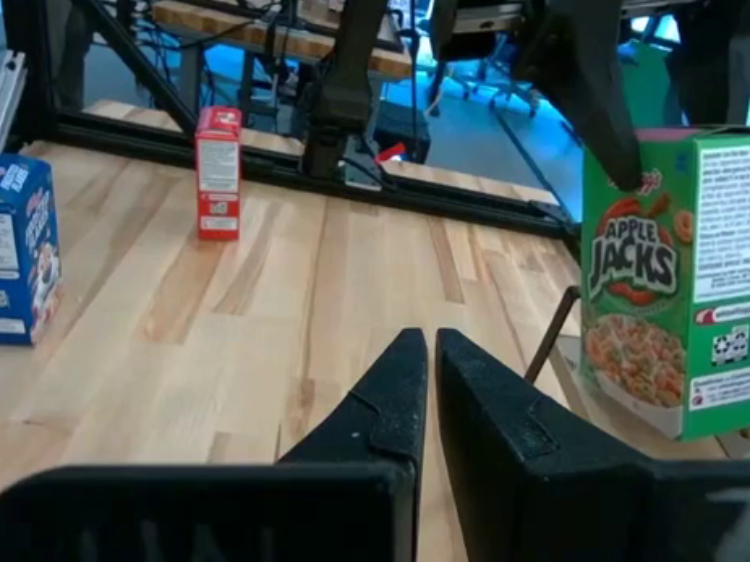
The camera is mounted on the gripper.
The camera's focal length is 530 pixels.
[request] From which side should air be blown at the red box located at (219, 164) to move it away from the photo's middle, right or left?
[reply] Right
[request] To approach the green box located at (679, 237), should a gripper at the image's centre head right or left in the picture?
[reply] Right
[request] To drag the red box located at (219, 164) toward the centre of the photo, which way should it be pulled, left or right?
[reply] Right
